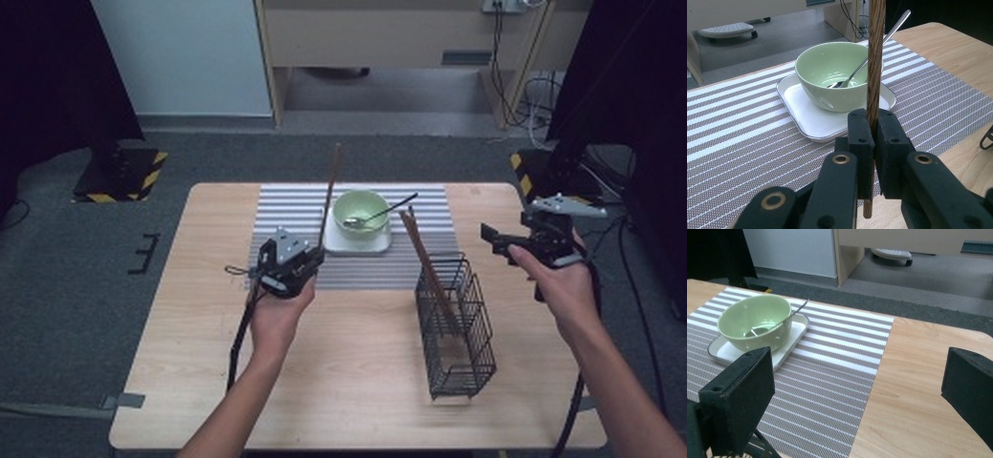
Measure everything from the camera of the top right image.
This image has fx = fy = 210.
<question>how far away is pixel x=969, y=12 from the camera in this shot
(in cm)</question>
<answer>Maybe 95 cm.</answer>
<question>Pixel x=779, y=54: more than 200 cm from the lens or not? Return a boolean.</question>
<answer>false</answer>
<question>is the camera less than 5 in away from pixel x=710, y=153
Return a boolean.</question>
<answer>false</answer>
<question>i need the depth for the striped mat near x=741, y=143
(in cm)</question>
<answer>Around 28 cm.</answer>
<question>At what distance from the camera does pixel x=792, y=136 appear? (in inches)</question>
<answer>Approximately 11 in.</answer>
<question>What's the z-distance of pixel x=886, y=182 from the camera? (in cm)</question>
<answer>Its depth is about 8 cm.</answer>
